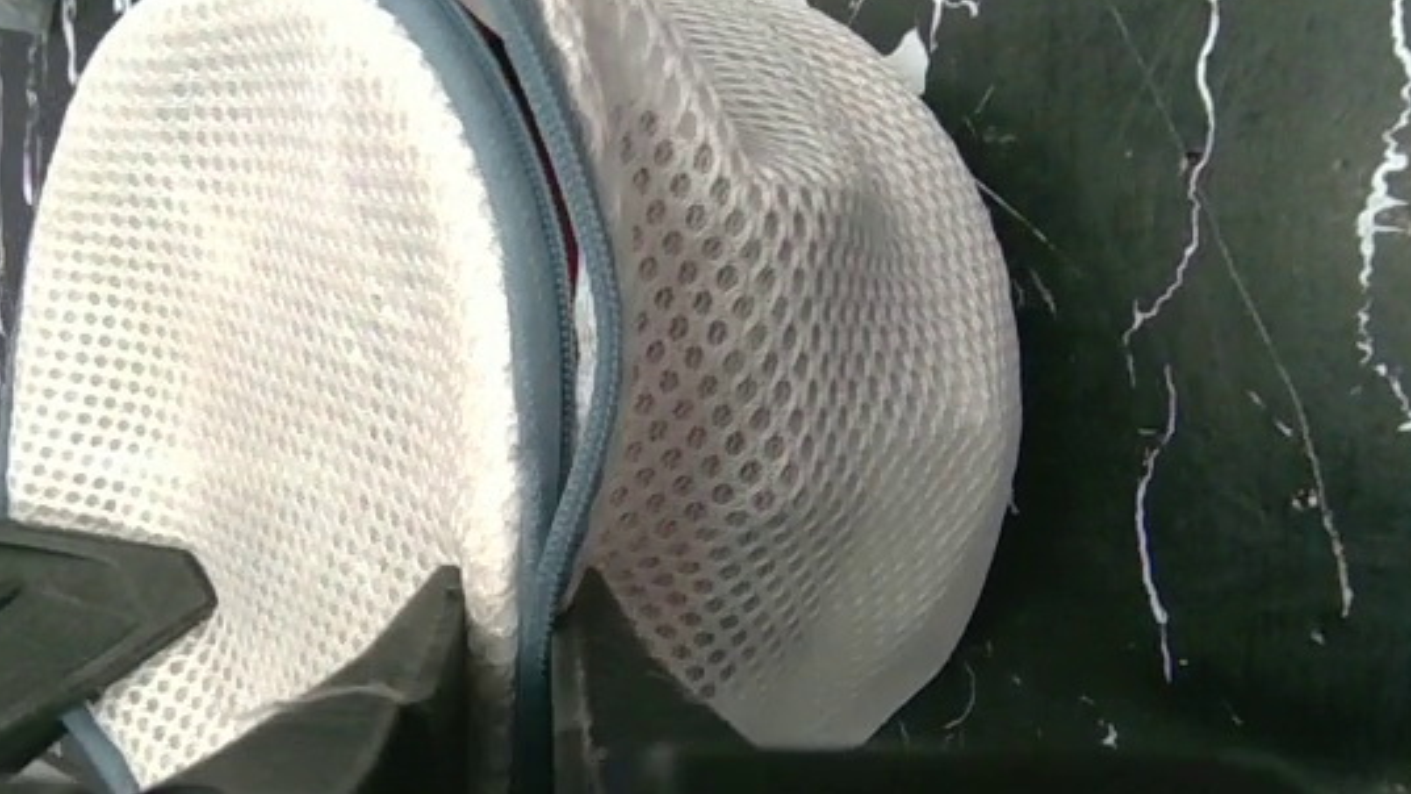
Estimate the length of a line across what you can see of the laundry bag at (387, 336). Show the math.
True size ≈ 17.5 cm
Opposite edges: (71, 107), (898, 708)
Size in the image = √((898 − 71)² + (708 − 107)²) = 1022 px
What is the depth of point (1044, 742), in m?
0.213
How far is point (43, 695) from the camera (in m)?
0.204
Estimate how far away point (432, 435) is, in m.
0.152
